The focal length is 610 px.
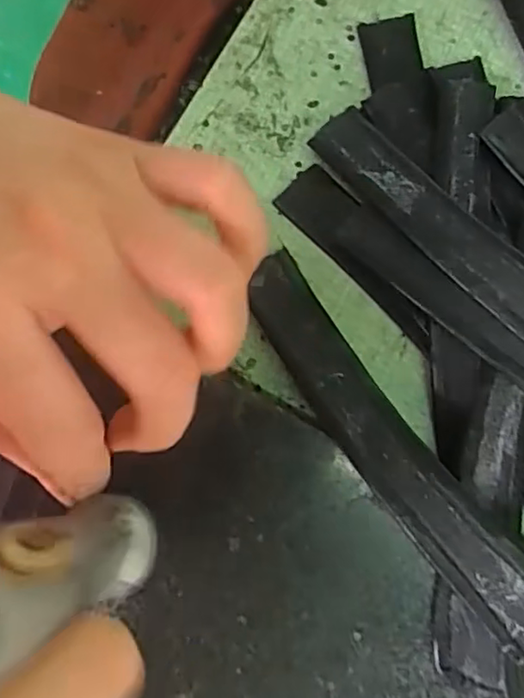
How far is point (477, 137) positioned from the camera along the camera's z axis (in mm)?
214

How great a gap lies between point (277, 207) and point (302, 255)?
0.02 m

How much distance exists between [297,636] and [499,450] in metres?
0.09

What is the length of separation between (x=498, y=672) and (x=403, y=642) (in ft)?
0.10

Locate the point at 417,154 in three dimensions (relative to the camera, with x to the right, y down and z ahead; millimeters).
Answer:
(58, -73, 216)

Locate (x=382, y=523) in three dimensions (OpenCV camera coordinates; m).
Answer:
(0.039, 0.055, 0.201)

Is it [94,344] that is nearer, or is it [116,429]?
[94,344]

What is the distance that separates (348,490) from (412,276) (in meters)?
0.08

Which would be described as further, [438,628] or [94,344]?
[438,628]

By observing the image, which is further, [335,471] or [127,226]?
[335,471]

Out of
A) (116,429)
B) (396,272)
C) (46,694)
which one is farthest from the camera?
(396,272)

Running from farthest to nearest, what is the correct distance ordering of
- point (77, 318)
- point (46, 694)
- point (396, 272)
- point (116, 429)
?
point (396, 272)
point (116, 429)
point (77, 318)
point (46, 694)

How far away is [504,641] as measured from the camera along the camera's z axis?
0.19 m

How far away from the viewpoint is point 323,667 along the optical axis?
0.660 ft

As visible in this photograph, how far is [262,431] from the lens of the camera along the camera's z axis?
0.21m

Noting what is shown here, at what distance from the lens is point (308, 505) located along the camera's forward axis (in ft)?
0.67

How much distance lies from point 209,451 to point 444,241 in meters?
0.11

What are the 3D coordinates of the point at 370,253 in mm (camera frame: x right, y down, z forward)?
(39, -35, 212)

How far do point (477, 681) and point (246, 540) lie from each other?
0.08m

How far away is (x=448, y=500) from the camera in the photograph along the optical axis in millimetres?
198

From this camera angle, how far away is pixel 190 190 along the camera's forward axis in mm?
155

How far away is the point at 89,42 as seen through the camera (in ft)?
0.84

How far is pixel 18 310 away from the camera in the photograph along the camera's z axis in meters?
0.14
